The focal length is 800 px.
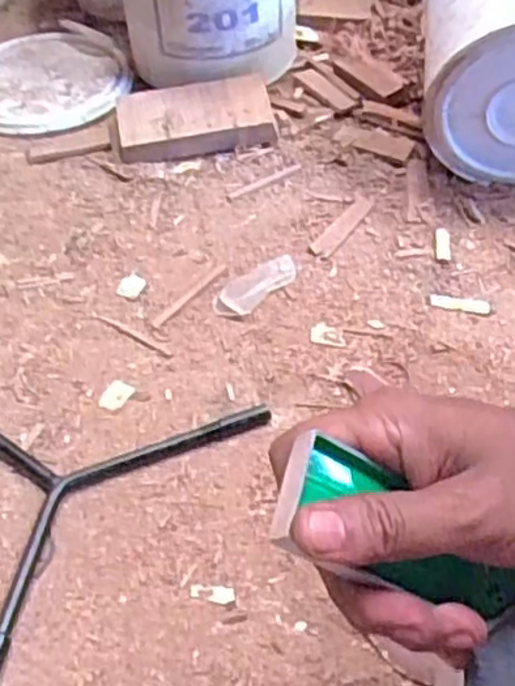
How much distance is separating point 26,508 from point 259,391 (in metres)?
0.172

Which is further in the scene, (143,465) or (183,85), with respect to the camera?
(183,85)

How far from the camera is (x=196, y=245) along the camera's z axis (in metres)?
0.672

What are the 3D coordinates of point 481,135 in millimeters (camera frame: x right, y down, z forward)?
(190, -176, 668)

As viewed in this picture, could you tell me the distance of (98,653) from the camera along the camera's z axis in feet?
1.490

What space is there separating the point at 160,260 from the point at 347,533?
0.435 metres

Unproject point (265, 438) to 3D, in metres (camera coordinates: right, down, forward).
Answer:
(0.006, 0.064, 0.542)

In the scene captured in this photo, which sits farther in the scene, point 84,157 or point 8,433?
point 84,157

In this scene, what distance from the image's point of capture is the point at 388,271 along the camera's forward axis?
650 mm

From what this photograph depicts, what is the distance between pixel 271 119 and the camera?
743 mm

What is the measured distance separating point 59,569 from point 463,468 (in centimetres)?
29.8

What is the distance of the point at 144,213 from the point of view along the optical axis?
69.6 centimetres

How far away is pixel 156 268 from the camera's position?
0.653 m

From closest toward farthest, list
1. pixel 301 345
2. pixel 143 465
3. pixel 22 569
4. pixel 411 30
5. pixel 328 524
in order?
pixel 328 524, pixel 22 569, pixel 143 465, pixel 301 345, pixel 411 30

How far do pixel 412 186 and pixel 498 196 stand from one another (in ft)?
0.251

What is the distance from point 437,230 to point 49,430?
35.2 centimetres

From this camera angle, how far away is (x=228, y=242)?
0.673 metres

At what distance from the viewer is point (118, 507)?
1.676 feet

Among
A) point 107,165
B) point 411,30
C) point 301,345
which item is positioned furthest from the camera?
point 411,30

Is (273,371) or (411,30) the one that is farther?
(411,30)

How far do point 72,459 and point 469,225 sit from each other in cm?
38.3

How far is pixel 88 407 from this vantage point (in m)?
0.562

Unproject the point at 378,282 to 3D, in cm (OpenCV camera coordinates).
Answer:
(9.7, -4.8, 63.9)
